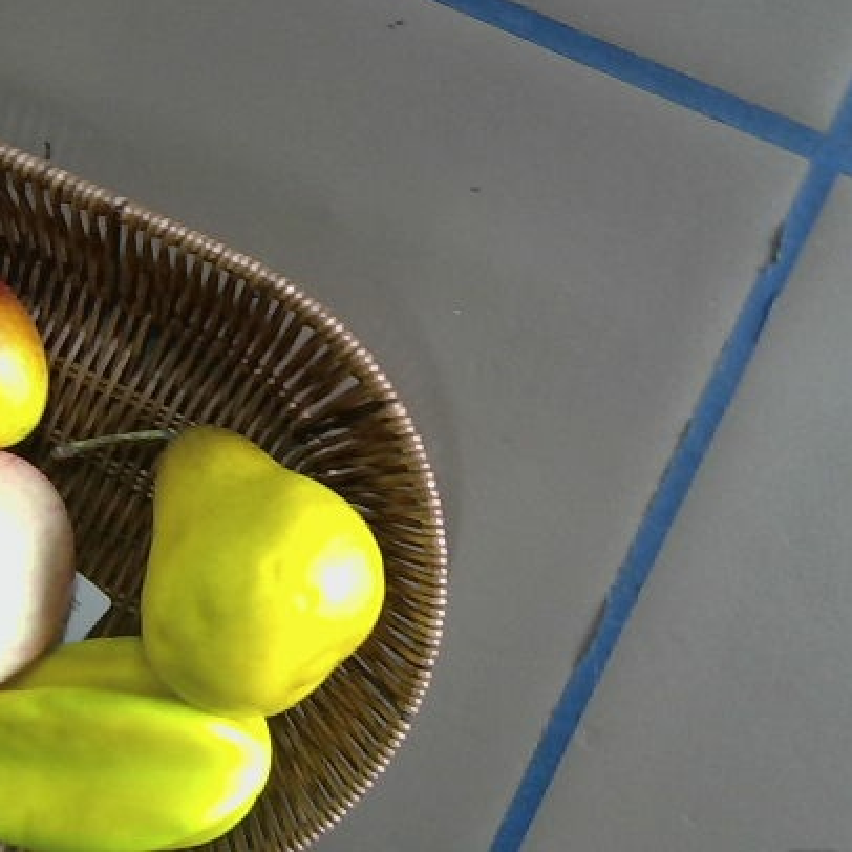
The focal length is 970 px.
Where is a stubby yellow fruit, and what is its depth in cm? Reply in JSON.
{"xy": [263, 580], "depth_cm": 28.2}
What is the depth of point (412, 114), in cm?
34.6
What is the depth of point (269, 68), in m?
0.347
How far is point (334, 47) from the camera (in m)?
0.345
